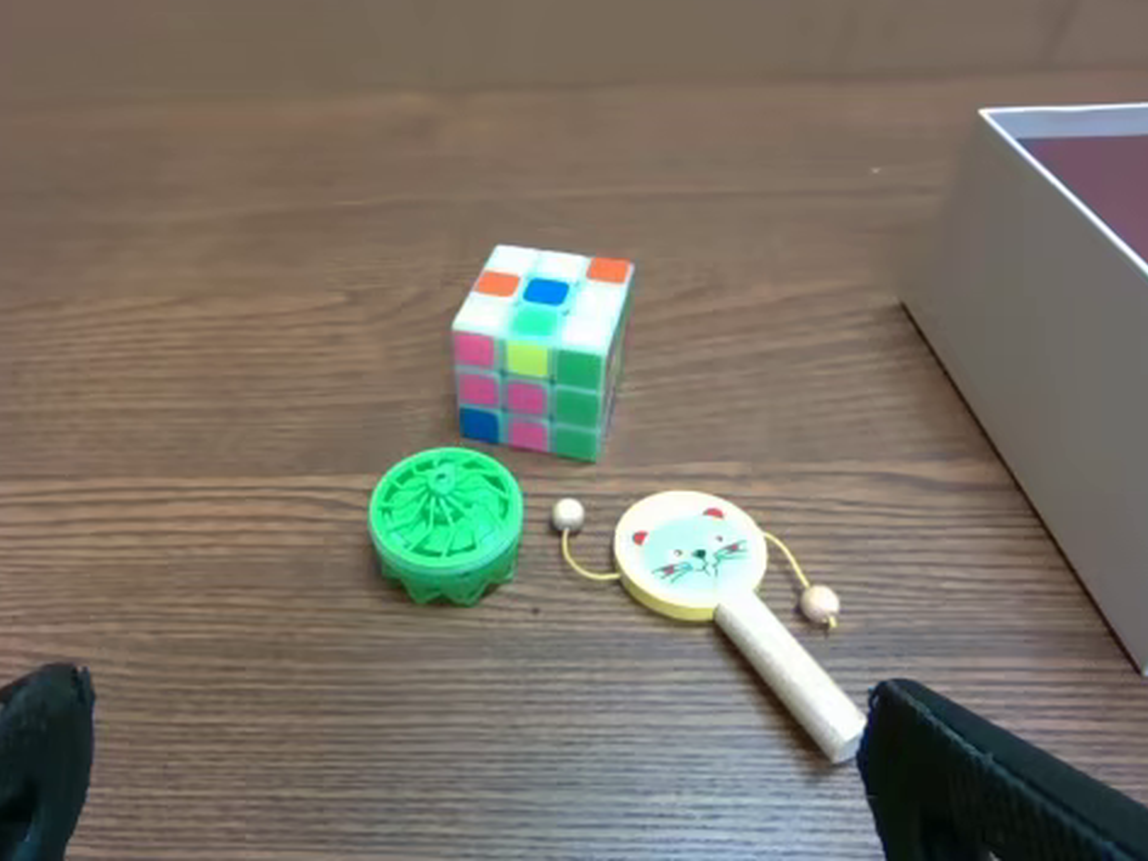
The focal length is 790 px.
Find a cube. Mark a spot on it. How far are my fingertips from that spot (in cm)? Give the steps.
Where the fingertips would meet: pixel (476, 706), depth ≈ 9.5 cm
Cube: pixel (541, 314), depth ≈ 28.2 cm
Ahead = object depth − fingertip depth = 28.2 − 9.5 = 18.7 cm
Right of the fingertips ≈ 2.1 cm
Down from the fingertips ≈ -7.3 cm
Total distance = √(ahead² + right² + down²) = √(18.7² + 2.1² + (-7.3)²) = 20.2 cm
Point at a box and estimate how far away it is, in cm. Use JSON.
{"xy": [1081, 302], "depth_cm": 25.1}
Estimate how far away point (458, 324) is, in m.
0.280
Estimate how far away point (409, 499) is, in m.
0.266
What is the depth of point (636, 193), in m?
0.453
